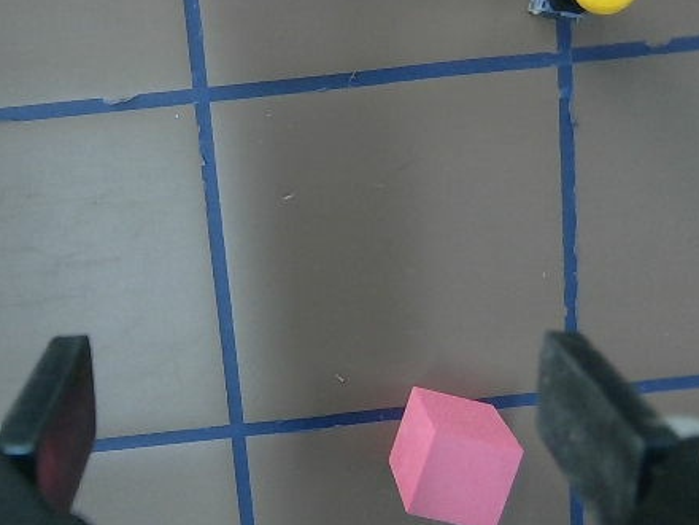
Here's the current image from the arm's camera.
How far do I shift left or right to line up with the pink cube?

Close to 10.2 cm to the right.

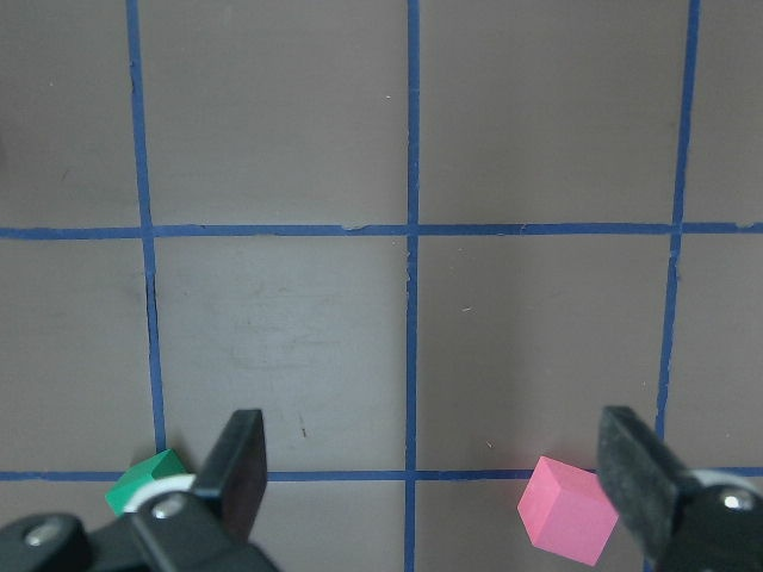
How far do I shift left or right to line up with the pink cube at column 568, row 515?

Close to 13.3 cm to the right.

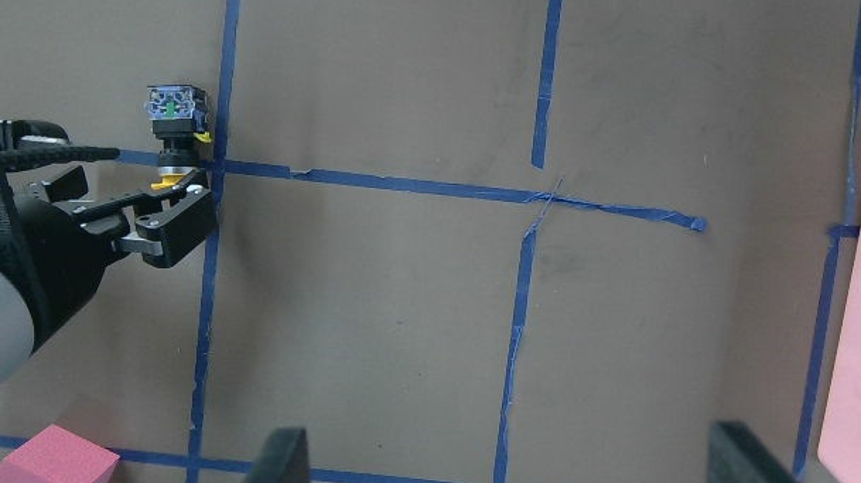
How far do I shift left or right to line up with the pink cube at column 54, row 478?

Close to 29.8 cm to the left.

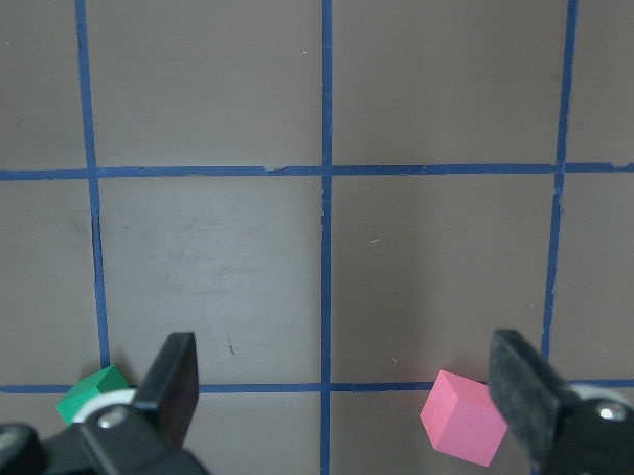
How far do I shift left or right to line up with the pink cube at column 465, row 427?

Close to 13.4 cm to the right.

